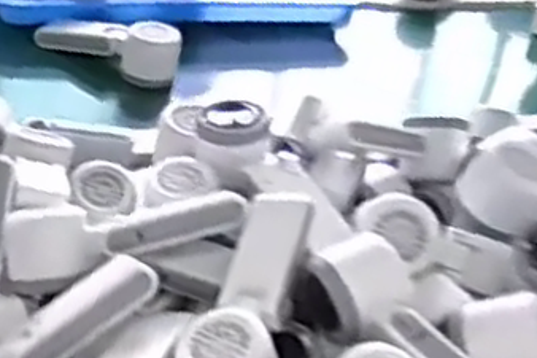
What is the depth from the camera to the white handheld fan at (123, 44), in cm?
112.7
